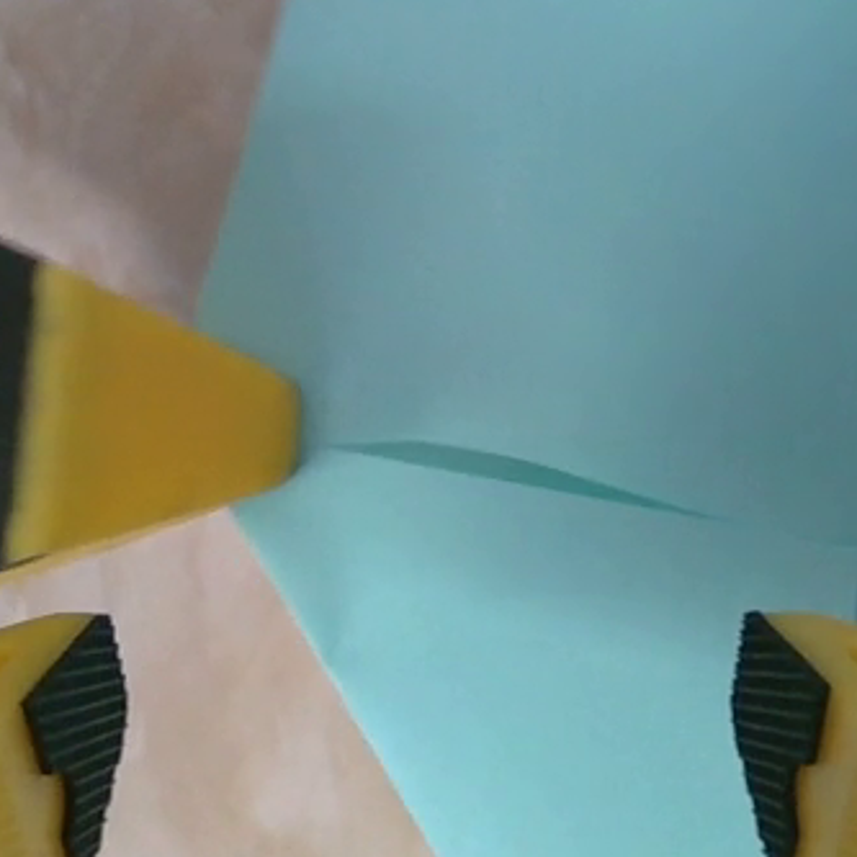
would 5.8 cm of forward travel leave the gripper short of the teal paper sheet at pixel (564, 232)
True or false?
true
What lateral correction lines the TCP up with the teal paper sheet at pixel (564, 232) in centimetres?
right: 2.2 cm
